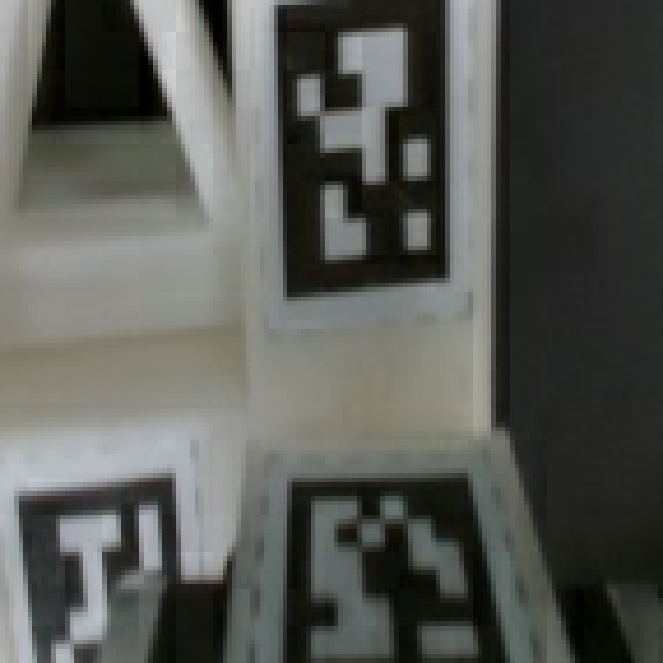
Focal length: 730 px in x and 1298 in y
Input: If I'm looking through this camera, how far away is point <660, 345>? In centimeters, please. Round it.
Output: 20 cm
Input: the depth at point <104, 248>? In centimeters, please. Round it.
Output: 11 cm
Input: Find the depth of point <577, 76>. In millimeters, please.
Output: 182 mm
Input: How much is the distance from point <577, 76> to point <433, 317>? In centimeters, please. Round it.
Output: 10 cm
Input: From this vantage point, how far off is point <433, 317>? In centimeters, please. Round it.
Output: 10 cm
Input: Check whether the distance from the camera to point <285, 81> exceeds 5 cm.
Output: Yes
